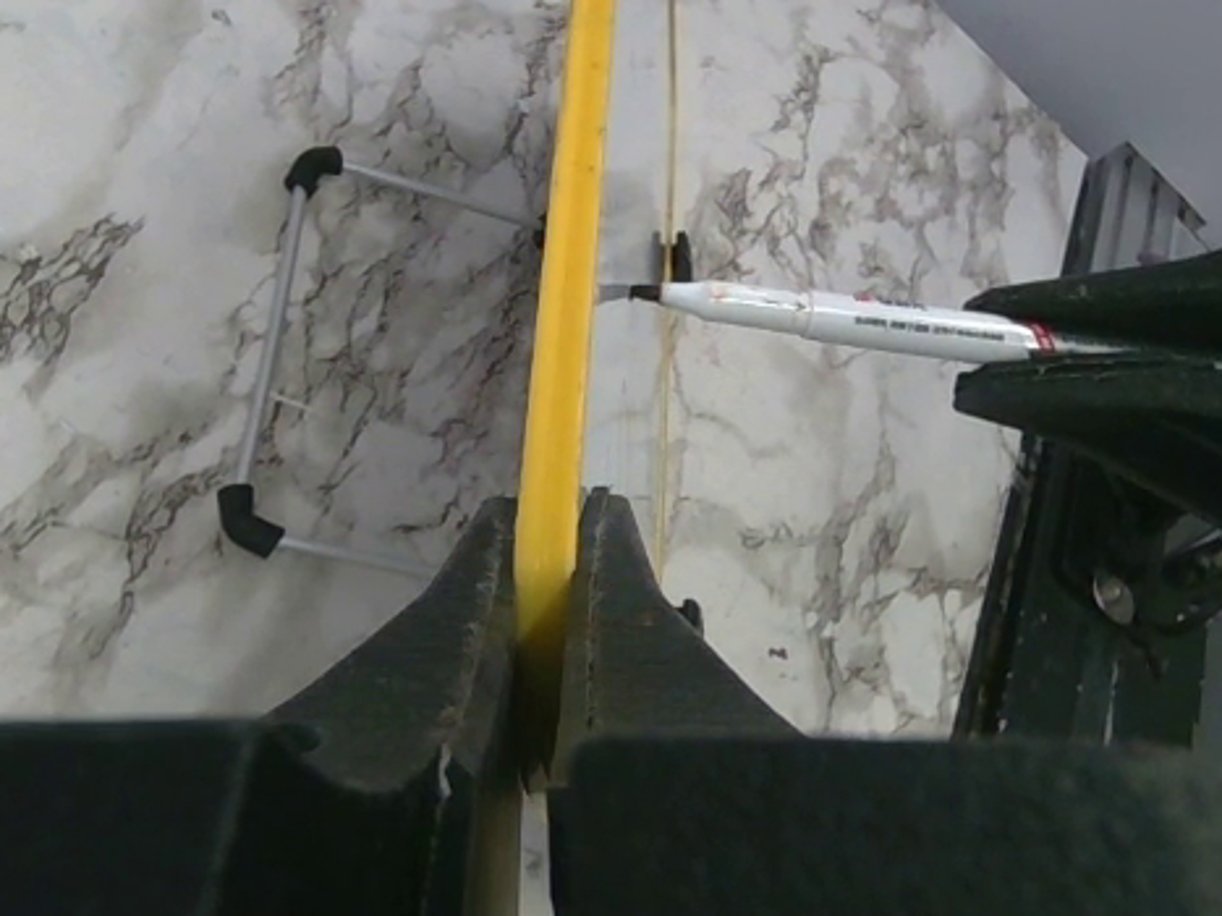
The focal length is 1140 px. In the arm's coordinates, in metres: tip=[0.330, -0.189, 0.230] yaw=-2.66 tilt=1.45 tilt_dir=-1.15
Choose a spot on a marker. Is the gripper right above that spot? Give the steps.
Marker: at (851, 320)
Where the gripper would land: (177, 816)
Gap right in the image ≈ 0.070 m
Gap up in the image ≈ 0.064 m
Image right, in the arm's axes = (cos(yaw), sin(yaw)) = (cos(-2.66), sin(-2.66)) = (-0.886, -0.463)
Image up, in the arm's axes = (-sin(yaw), cos(yaw)) = (0.463, -0.886)
Move = gap right × image right + gap up × image up = 0.070 × (-0.886, -0.463) + 0.064 × (0.463, -0.886) = (-0.032, -0.089) m
New position = tip + move = (0.330, -0.189) + (-0.032, -0.089) = (0.298, -0.278) m
Distance to move = √((-0.032)² + (-0.089)²) = 0.095 m
Lined up (within 0.02 m)? 0.095 ≥ 0.02, so no
